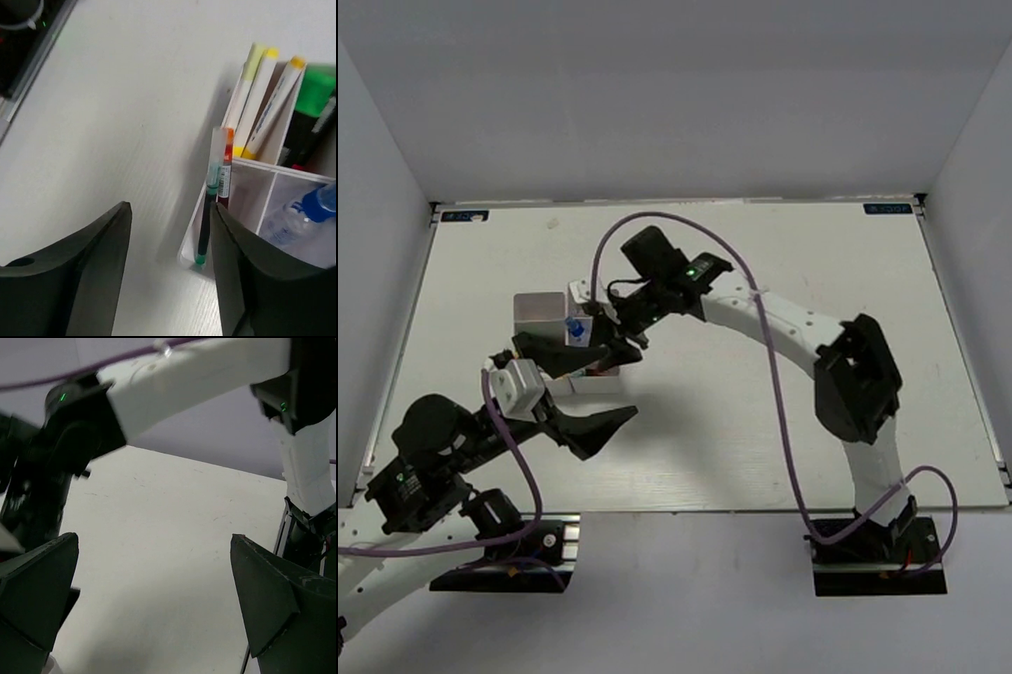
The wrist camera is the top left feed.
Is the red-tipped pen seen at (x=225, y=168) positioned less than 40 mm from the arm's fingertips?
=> no
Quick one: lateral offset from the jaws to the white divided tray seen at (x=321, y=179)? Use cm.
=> Something like 10.3 cm to the right.
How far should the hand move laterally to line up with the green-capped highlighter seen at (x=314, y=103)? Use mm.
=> Looks like 114 mm to the right.
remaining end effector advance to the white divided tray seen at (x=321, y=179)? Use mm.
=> 50 mm ahead.
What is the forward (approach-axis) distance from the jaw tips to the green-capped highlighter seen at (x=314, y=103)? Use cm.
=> Still 12.1 cm.
